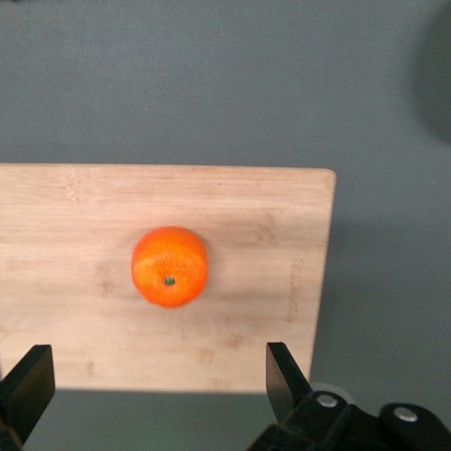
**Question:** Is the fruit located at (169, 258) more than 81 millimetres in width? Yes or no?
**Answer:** no

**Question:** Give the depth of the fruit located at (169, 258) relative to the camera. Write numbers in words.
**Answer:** two hundred ninety-four millimetres

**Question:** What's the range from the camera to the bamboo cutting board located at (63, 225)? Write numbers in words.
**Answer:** three hundred forty-three millimetres

